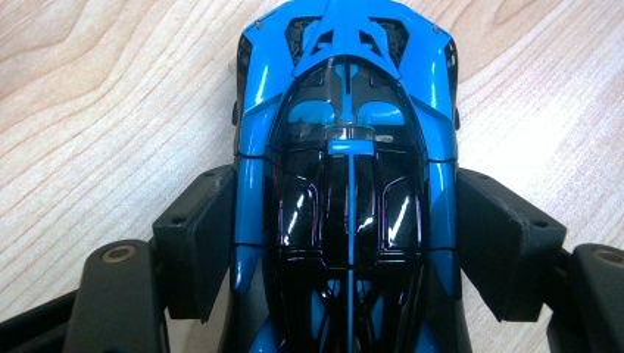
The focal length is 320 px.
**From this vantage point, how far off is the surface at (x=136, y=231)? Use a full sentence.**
The surface at (x=136, y=231) appears at a camera distance of 11.3 centimeters.

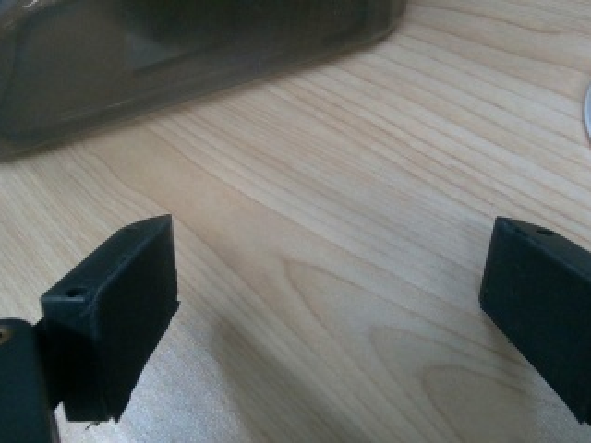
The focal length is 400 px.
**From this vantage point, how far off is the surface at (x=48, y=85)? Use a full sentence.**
The surface at (x=48, y=85) appears at a camera distance of 13.7 centimeters.

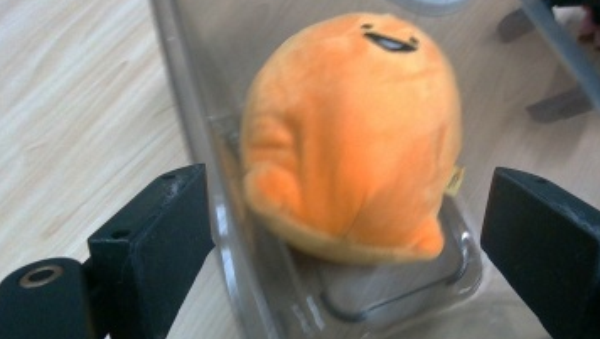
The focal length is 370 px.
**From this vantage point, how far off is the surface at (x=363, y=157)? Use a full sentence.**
The surface at (x=363, y=157) appears at a camera distance of 16.4 centimeters.

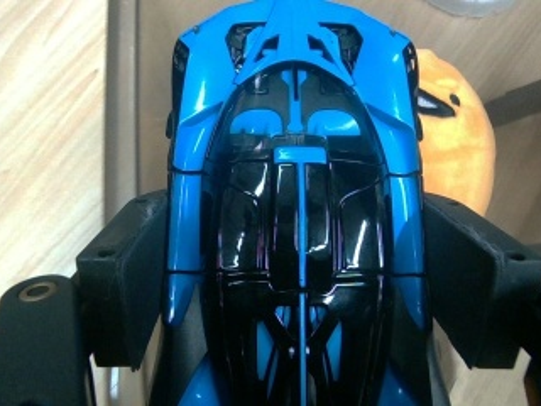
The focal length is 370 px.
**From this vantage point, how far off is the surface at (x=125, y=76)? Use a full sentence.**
The surface at (x=125, y=76) appears at a camera distance of 25.5 centimeters.

